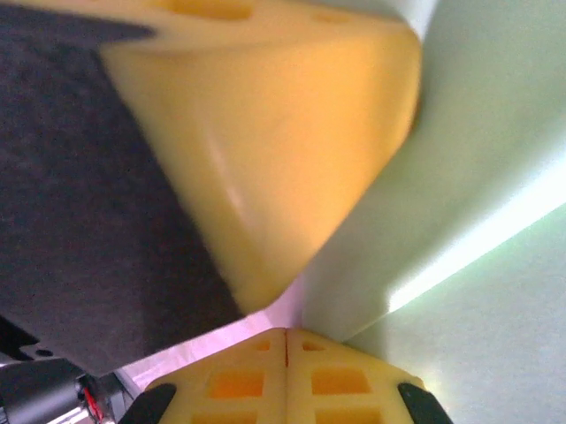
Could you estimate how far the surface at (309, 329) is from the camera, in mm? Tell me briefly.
The depth of the surface at (309, 329) is 90 mm.
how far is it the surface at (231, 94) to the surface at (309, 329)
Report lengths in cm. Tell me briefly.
Measured point to point, the surface at (231, 94) and the surface at (309, 329) are 7.4 cm apart.
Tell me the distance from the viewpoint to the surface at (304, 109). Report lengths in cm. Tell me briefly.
The surface at (304, 109) appears at a camera distance of 3.4 cm.
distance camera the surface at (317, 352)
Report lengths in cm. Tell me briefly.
From where the picture was taken, the surface at (317, 352) is about 7.7 cm away.
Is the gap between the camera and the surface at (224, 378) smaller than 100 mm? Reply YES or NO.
YES.
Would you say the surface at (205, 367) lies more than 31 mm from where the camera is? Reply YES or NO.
YES.
